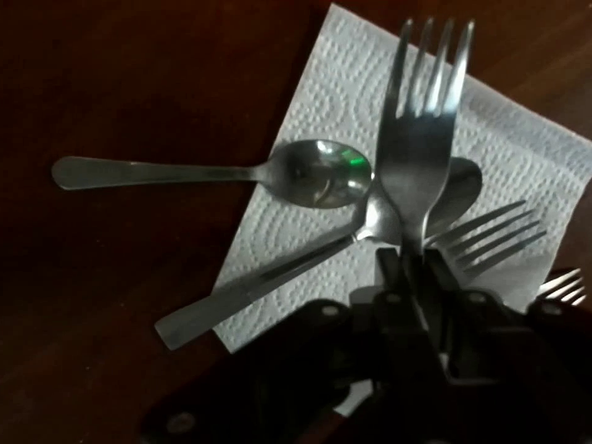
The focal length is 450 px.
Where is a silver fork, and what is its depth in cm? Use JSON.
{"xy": [415, 134], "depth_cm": 15.1}
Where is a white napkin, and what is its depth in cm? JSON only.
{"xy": [538, 161], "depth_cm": 21.2}
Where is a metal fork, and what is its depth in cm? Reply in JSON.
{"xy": [563, 288], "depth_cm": 22.9}
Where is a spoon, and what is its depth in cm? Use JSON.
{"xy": [316, 171], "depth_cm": 19.6}
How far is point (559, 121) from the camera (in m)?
0.214
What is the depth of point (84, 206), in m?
0.193
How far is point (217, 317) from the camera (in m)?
0.207
